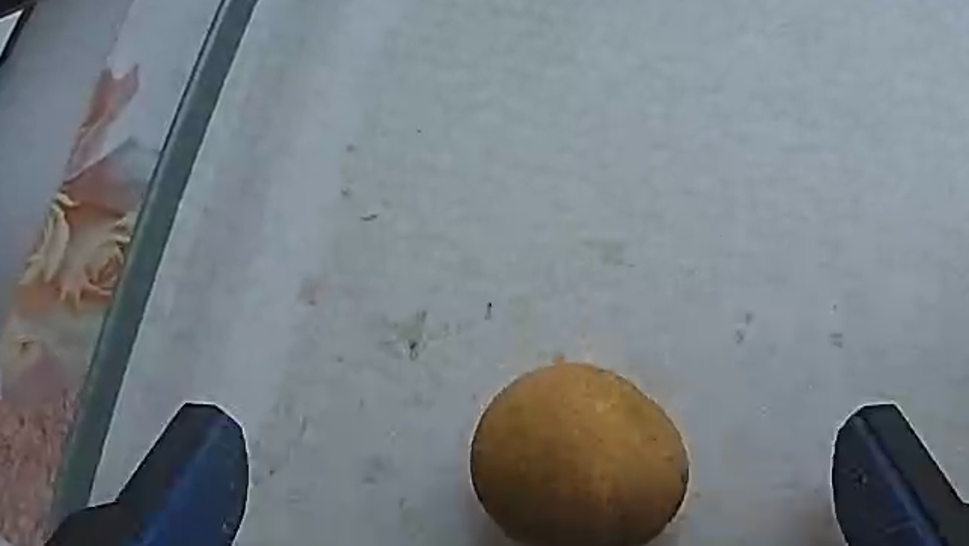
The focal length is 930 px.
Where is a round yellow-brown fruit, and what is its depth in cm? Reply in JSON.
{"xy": [574, 460], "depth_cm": 11.5}
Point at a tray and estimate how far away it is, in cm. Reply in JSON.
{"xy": [734, 26], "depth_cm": 15.7}
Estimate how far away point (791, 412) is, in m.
0.133
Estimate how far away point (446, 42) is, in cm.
16.4
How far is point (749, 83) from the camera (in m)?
0.153
